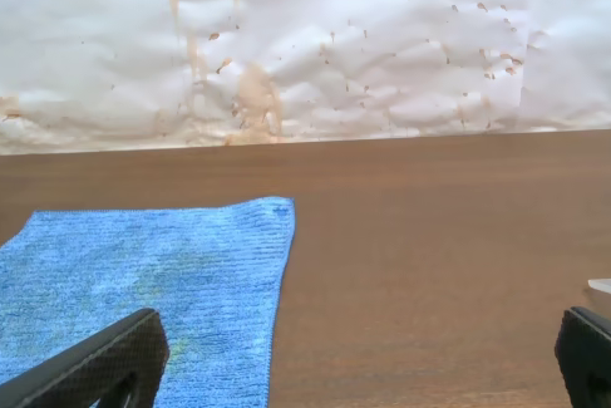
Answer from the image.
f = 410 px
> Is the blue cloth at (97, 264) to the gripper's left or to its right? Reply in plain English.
Should be left.
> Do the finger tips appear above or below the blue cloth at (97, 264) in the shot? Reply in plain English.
The finger tips appear below the blue cloth at (97, 264) in the shot.
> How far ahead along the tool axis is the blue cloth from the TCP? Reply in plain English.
The blue cloth: 228 millimetres.
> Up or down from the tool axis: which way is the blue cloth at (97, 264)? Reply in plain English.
It's down in the gripper's frame.
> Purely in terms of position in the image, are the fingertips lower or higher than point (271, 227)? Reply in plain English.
The fingertips are lower in the image.
